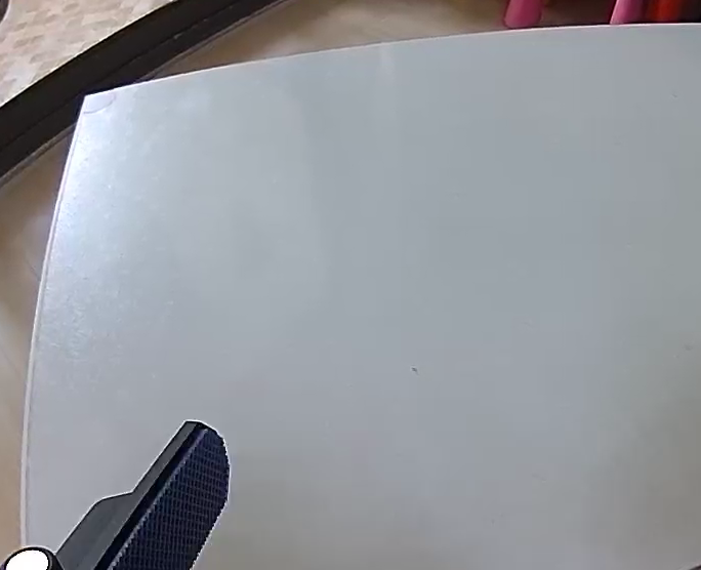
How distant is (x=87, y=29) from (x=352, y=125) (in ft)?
4.605

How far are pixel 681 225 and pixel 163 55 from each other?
1314 mm

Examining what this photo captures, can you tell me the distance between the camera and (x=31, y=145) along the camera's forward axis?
1279 mm

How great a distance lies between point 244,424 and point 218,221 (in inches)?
6.76

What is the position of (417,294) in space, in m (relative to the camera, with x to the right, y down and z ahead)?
(0.046, 0.007, 0.428)

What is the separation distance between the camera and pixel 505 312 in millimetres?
413

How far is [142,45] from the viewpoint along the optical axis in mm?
1375

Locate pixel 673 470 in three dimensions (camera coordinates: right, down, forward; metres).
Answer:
(0.190, 0.115, 0.332)

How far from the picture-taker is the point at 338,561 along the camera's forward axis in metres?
0.327

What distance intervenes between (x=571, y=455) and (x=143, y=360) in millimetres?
284

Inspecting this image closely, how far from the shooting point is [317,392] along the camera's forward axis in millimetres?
392

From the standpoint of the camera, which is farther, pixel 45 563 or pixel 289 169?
pixel 289 169

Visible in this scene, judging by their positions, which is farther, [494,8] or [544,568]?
[494,8]

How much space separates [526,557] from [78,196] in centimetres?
45.1

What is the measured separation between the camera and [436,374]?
15.38 inches

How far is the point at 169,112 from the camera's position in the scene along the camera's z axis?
0.576 meters

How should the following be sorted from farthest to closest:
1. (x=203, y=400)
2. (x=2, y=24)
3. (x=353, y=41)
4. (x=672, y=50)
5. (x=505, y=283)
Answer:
1. (x=2, y=24)
2. (x=353, y=41)
3. (x=672, y=50)
4. (x=505, y=283)
5. (x=203, y=400)

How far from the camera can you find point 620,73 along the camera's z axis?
56.7 cm

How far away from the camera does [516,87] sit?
21.97 inches

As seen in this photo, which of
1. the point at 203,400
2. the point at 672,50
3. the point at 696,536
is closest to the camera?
the point at 696,536

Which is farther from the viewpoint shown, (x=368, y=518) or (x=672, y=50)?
(x=672, y=50)

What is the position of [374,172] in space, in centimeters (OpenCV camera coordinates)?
(1.8, -9.0, 50.1)

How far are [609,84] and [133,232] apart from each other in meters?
0.458
